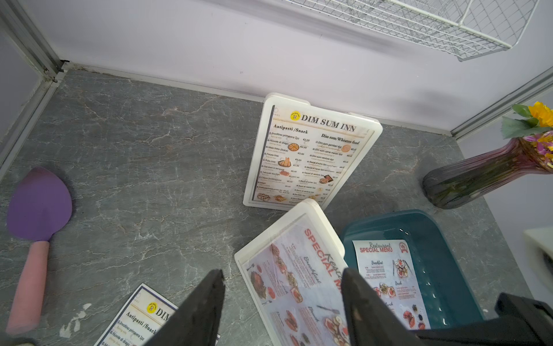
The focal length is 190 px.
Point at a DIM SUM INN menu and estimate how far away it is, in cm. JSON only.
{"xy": [314, 143], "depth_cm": 28.4}
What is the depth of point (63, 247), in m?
0.287
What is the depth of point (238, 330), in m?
0.302
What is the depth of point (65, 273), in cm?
27.6
